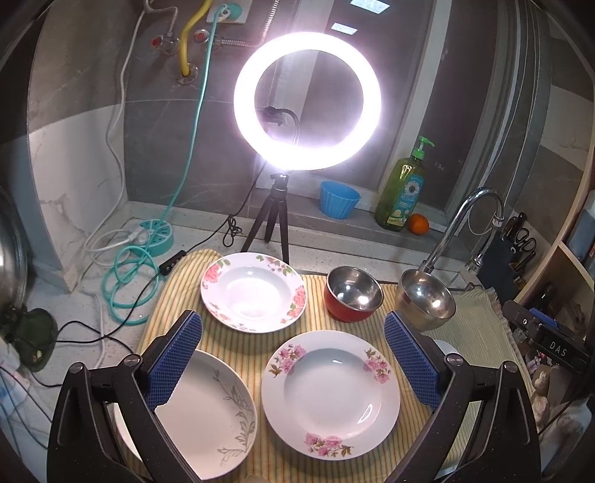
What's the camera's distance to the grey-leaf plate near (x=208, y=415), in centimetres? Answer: 21.1 centimetres
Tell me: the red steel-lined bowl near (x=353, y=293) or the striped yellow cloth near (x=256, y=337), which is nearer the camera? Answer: The striped yellow cloth
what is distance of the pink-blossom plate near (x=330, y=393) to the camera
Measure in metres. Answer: 0.269 metres
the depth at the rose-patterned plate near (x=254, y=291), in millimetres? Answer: 395 millimetres
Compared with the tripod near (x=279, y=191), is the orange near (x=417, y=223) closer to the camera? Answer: No
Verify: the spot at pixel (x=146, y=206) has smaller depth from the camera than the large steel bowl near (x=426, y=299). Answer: No
